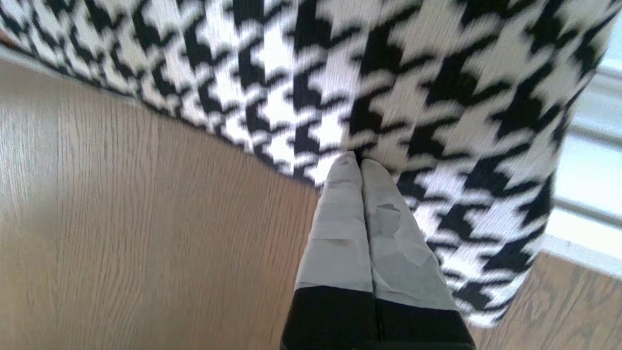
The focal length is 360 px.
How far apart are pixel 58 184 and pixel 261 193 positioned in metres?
0.243

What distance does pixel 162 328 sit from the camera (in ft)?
1.336

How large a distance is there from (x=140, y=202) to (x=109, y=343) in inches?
8.13

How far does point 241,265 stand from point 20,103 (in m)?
0.288

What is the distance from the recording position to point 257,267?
1.143ft

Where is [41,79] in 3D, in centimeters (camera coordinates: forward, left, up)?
(36.8, 26.5, 9.4)

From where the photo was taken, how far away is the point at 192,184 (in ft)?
1.142

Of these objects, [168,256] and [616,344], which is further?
[168,256]

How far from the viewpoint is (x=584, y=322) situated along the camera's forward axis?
266mm

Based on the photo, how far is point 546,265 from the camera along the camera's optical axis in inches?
10.44

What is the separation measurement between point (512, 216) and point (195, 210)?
285 millimetres

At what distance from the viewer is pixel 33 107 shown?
38.6 cm

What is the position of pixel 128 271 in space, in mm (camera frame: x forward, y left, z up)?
(402, 201, -106)

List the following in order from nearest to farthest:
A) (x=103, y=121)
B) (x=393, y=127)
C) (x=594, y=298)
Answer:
(x=393, y=127) < (x=594, y=298) < (x=103, y=121)

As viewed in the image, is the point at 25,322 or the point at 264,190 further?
the point at 25,322

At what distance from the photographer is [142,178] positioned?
1.193 feet

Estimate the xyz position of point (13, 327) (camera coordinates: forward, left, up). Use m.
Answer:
(0.507, 0.411, -0.210)

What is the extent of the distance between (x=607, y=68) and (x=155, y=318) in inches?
17.62

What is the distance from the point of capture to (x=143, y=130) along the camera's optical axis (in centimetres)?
35.0

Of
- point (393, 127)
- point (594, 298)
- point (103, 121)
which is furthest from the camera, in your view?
point (103, 121)

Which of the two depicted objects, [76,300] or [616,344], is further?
[76,300]

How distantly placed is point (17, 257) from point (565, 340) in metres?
0.595

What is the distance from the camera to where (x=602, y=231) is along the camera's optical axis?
184mm
